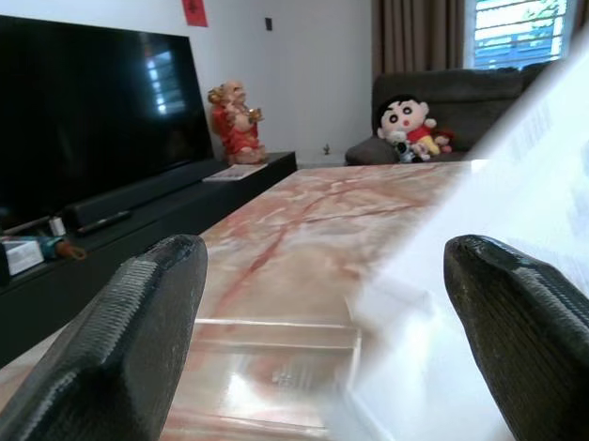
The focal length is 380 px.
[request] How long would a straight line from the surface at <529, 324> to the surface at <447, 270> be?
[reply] ~3.5 cm.
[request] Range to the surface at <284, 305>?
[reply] ~37.4 cm.
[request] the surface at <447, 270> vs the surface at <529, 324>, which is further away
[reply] The surface at <447, 270>.
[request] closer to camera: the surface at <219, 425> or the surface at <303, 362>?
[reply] The surface at <219, 425>.
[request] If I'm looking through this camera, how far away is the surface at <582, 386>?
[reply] ~5.5 cm.
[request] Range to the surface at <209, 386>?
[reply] ~28.2 cm.
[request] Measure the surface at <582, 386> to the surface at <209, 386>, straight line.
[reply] ~27.0 cm.
